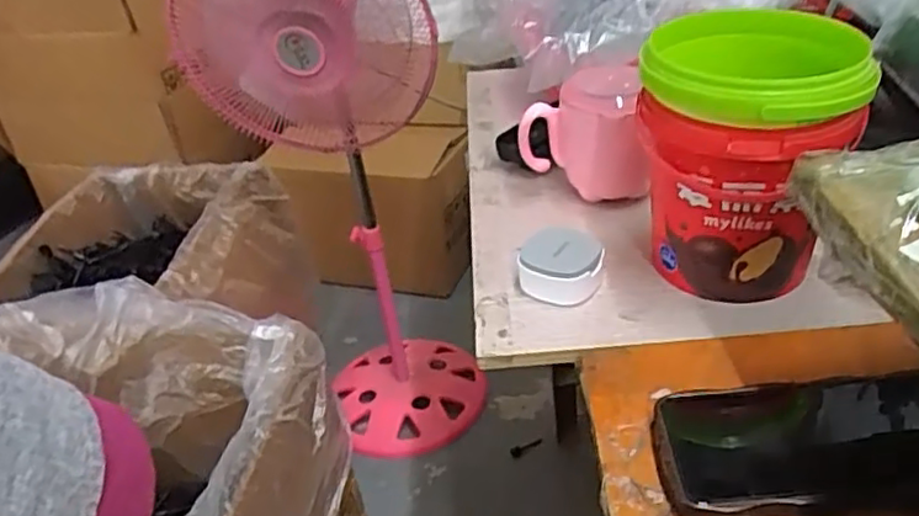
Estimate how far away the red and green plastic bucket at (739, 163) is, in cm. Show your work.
Edge pixels: (753, 9), (753, 303)
Actual size ~ 19.0 cm
Apparent size = 303 - 9 = 294 px
Focal length ~ 760 px
Depth = focal length * actual size / apparent size = 760 * 19.0 / 294 = 49.1 cm
